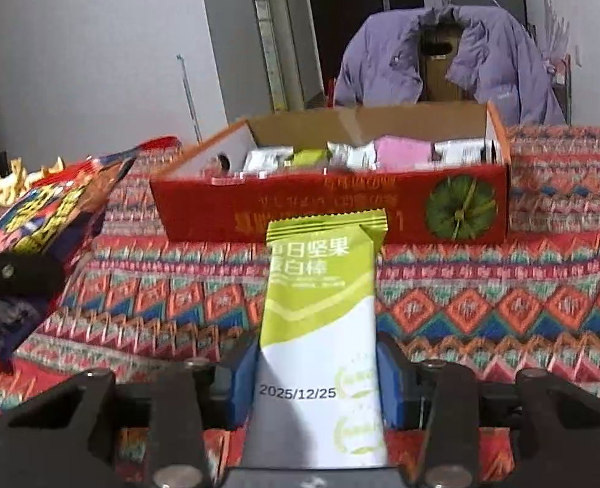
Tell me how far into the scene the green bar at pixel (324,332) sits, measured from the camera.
13.6 cm
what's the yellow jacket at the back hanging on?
The jacket at the back is purple, not yellow, and it looks draped over a chair.
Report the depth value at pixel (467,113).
50.9 cm
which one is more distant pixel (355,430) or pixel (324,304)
pixel (324,304)
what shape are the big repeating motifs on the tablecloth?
They're diamonds.
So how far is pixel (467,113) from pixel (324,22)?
450.6 cm
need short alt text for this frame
Gripper holding a wrapped snack bar over a patterned tablecloth
